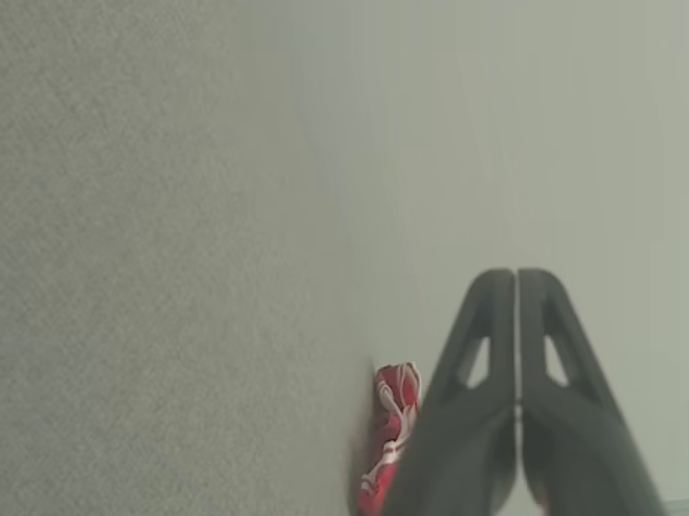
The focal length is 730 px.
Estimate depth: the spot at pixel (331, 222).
Somewhere near 57.6 cm.
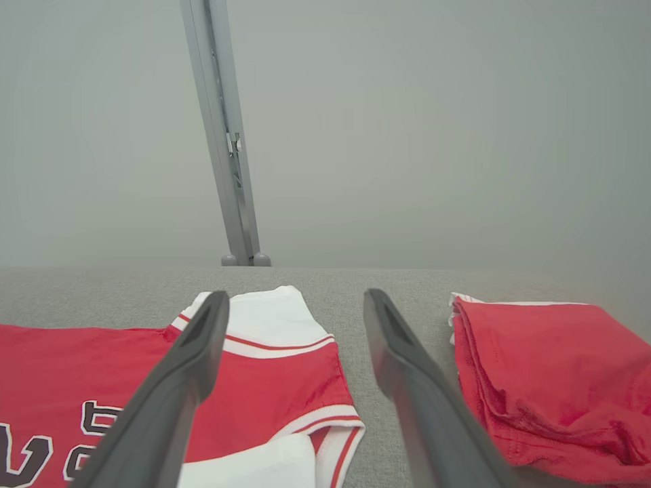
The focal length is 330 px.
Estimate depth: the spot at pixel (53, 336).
Somewhere near 30.1 cm.
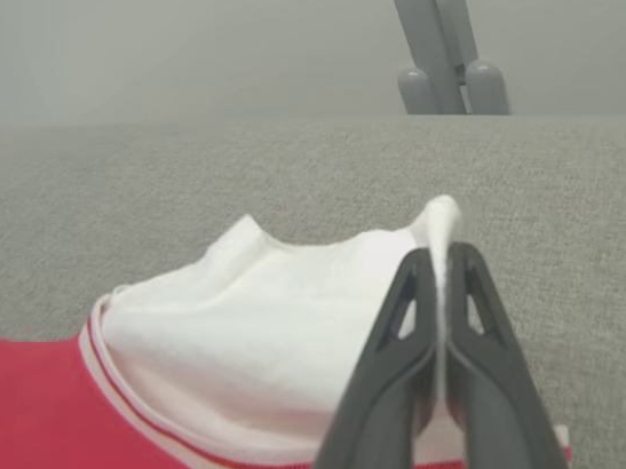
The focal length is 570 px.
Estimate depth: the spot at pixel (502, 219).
Somewhere near 20.5 cm.
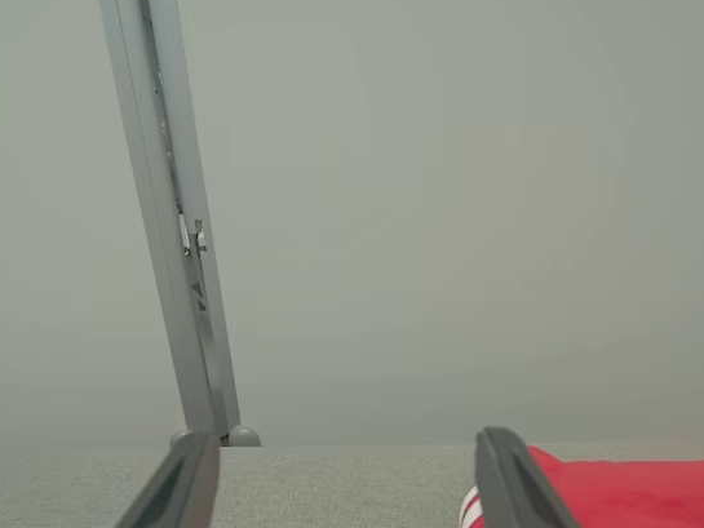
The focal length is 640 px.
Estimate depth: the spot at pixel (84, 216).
Somewhere near 73.4 cm.
